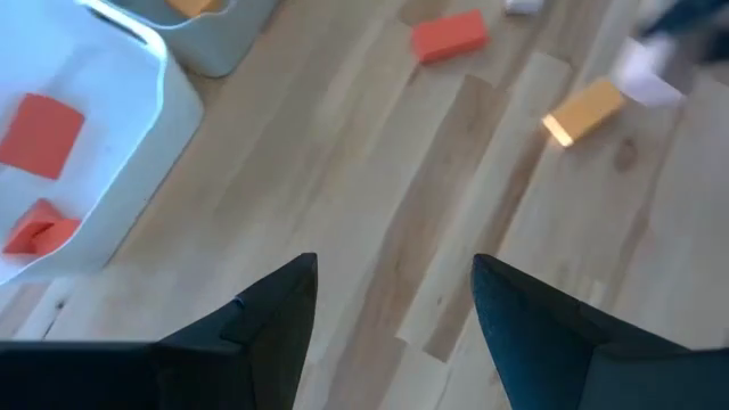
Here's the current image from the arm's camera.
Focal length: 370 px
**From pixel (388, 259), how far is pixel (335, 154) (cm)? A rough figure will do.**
About 10 centimeters apart.

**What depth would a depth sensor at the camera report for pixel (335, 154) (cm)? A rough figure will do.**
Approximately 31 centimeters.

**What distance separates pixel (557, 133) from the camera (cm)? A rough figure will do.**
Close to 30 centimeters.

